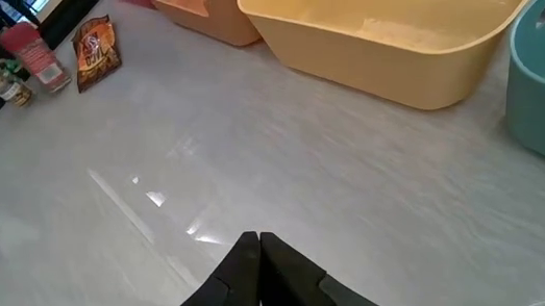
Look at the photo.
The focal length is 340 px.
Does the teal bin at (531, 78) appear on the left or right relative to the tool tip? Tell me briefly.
To bring the tool in line with the teal bin at (531, 78), nudge it right.
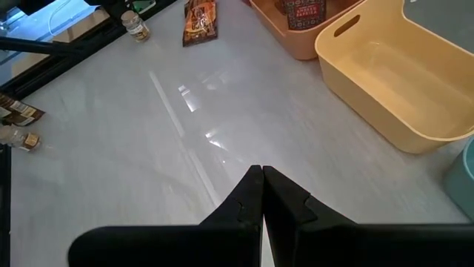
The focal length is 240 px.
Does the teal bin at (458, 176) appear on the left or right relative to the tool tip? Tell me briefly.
To bring the tool in line with the teal bin at (458, 176), nudge it right.
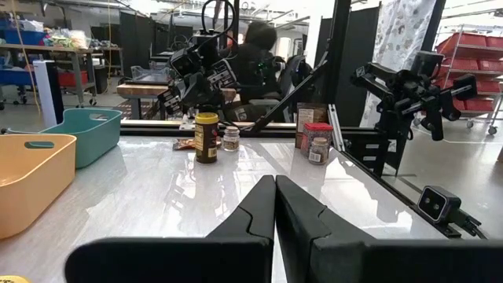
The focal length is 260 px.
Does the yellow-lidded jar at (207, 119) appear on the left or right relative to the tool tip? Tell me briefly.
To bring the tool in line with the yellow-lidded jar at (207, 119), nudge it left.
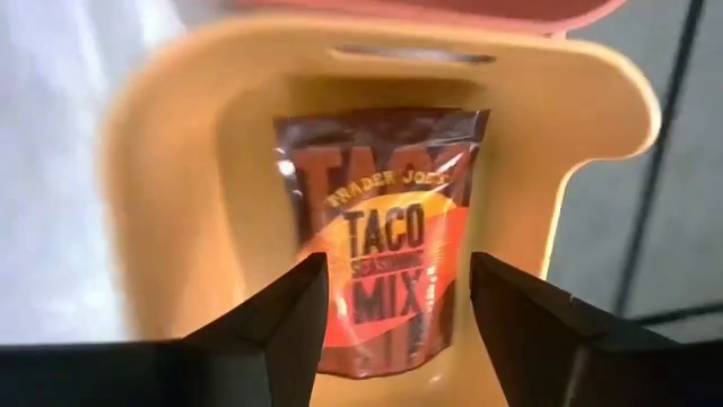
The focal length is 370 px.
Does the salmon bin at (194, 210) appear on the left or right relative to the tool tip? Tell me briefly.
To bring the tool in line with the salmon bin at (194, 210), nudge it left.
